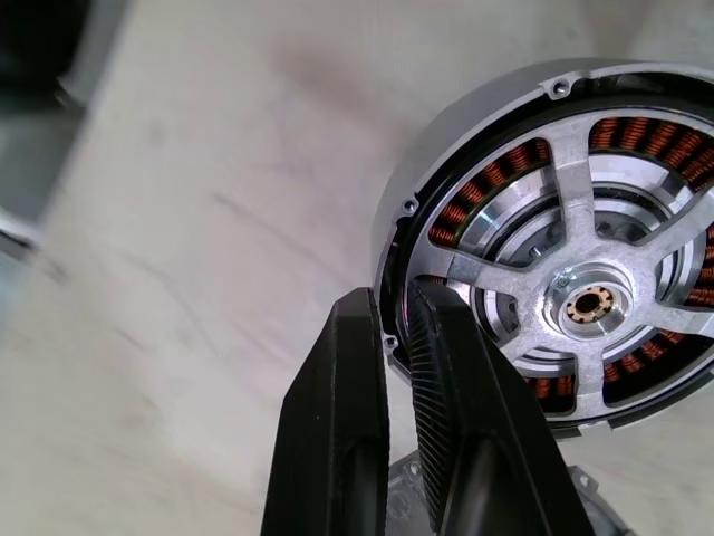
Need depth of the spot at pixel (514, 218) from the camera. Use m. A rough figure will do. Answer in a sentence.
From where the picture was taken, the spot at pixel (514, 218) is about 0.10 m away.

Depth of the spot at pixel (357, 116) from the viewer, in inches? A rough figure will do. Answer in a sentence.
The depth of the spot at pixel (357, 116) is 5 in.

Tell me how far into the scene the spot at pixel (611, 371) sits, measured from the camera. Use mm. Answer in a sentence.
From the viewpoint of this photo, the spot at pixel (611, 371) is 107 mm away.

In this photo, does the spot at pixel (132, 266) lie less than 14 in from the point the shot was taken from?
yep

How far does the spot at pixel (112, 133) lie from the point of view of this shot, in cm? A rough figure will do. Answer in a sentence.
In this image, the depth of the spot at pixel (112, 133) is roughly 14 cm.

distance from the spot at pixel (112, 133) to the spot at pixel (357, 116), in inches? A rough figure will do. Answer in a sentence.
The distance from the spot at pixel (112, 133) to the spot at pixel (357, 116) is 3 in.

